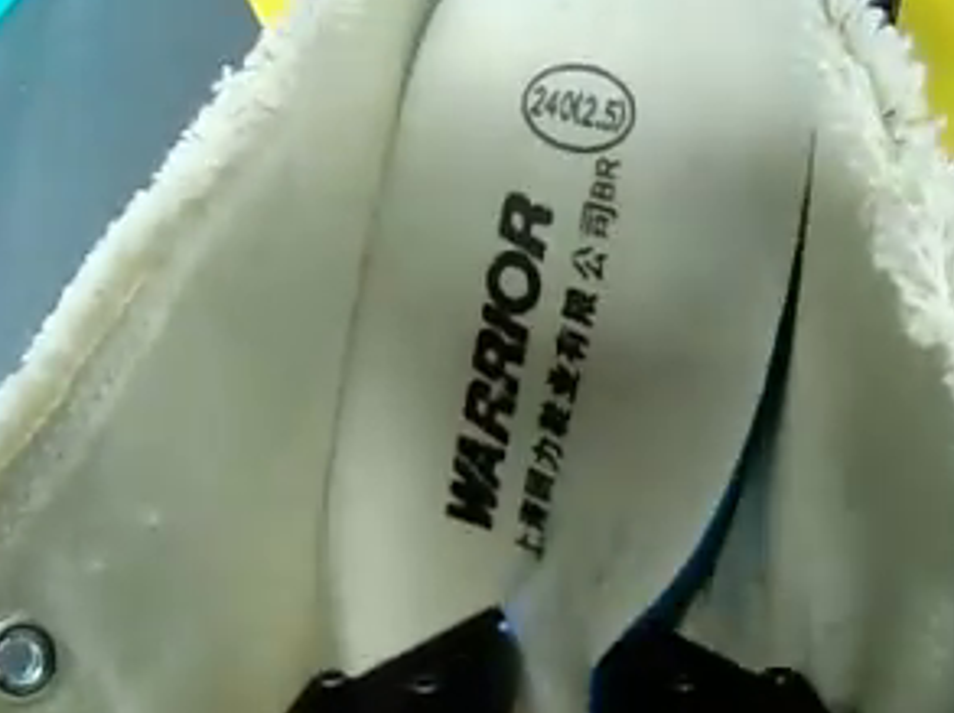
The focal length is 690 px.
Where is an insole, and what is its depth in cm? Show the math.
Location: (590, 200)
Endpoints: (348, 363), (741, 457)
Apparent size = sqrt((741 - 348)^2 + (457 - 363)^2) = 404 px
True size ≈ 5.4 cm
Distance = focal length * true size / apparent size = 690 * 5.4 / 404 = 9.2 cm
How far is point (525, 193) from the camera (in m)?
0.086
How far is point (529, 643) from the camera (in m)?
0.095
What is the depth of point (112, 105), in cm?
17.9
